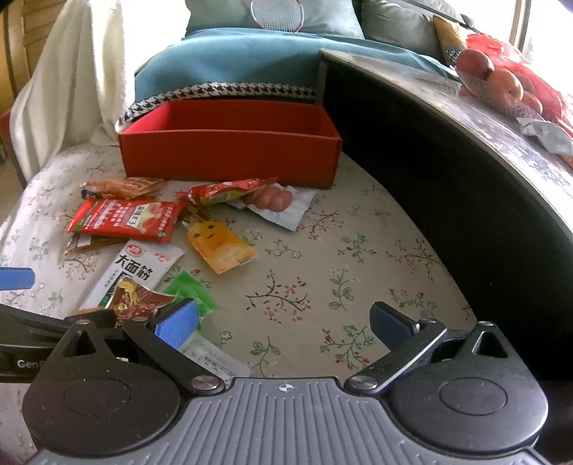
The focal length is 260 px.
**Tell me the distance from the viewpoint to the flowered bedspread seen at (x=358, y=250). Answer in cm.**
Somewhere near 26.4 cm.

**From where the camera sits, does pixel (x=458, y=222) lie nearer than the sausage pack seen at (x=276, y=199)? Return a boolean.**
True

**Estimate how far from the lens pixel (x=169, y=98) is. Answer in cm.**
It's 39.6 cm away.

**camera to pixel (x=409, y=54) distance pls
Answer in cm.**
Roughly 50.3 cm.

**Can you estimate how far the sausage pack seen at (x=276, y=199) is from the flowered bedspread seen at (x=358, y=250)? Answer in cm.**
Approximately 10.2 cm.

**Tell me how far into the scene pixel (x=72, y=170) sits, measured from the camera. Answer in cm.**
About 33.1 cm.

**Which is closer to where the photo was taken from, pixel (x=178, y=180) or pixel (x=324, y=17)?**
Pixel (x=178, y=180) is in front.

